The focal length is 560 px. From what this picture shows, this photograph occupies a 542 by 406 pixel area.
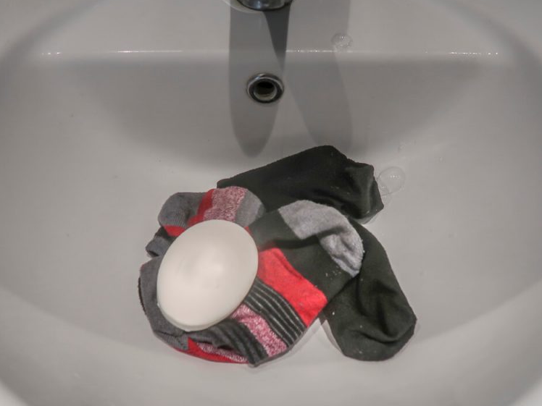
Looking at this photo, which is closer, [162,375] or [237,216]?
[162,375]

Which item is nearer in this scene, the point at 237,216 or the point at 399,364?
the point at 399,364

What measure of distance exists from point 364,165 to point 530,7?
216 millimetres

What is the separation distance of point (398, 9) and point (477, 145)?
0.16 meters

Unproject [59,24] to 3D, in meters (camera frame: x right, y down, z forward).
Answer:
(-0.20, -0.17, 0.54)

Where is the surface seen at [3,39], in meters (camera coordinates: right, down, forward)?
(-0.25, -0.15, 0.52)

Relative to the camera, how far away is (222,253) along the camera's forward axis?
20.3 inches

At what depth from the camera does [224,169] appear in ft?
2.13

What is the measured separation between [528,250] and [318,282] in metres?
0.19

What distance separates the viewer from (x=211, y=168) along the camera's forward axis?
0.65 meters

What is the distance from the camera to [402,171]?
63 centimetres

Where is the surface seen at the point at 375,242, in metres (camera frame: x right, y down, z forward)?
(0.10, 0.04, 0.56)

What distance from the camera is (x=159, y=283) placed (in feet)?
1.64

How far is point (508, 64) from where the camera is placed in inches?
21.0

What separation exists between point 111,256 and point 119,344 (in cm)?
10

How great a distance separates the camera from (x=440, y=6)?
1.82ft

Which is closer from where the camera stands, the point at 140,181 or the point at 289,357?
the point at 289,357

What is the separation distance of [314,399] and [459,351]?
127 millimetres

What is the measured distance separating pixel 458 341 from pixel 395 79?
26 centimetres

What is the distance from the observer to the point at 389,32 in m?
0.55

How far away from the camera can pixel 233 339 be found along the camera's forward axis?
0.50 meters
